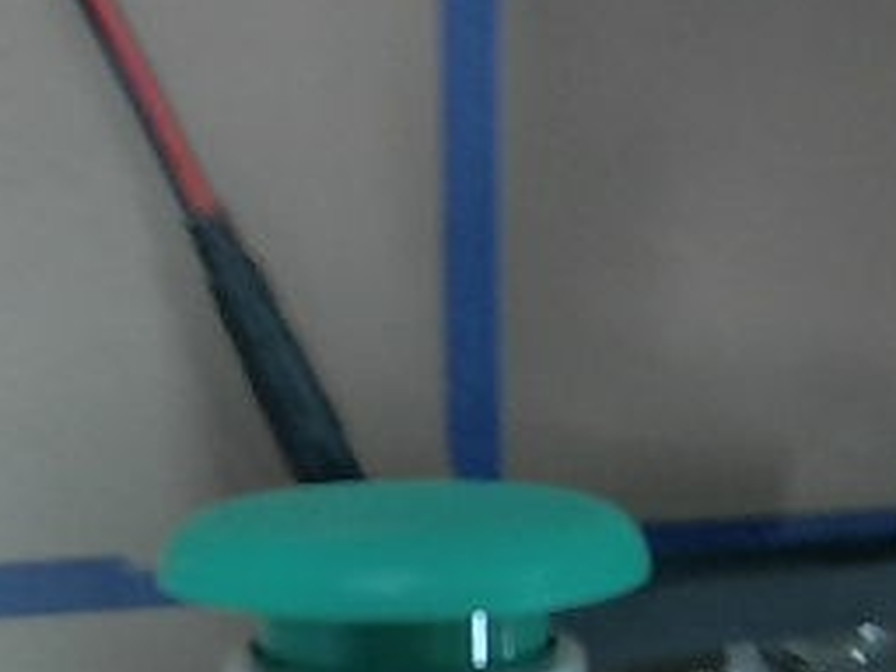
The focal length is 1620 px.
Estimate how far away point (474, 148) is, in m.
0.278
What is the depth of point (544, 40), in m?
0.275
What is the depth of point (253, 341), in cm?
27.5
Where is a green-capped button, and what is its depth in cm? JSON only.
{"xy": [376, 579], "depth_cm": 12.2}
